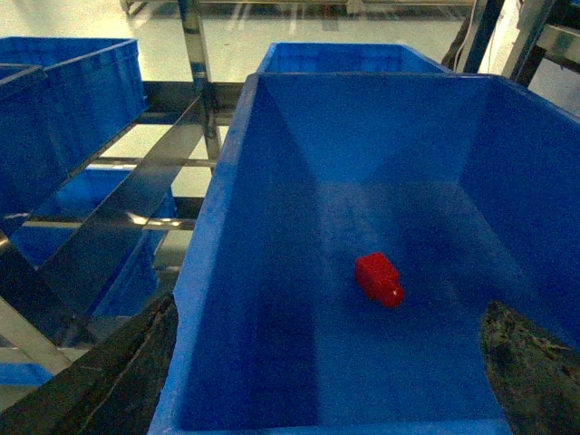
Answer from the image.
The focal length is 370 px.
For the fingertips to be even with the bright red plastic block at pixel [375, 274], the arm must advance 22.7 cm.
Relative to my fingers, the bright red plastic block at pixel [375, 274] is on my right.
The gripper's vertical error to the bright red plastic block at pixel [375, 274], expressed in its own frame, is 16.2 cm down.
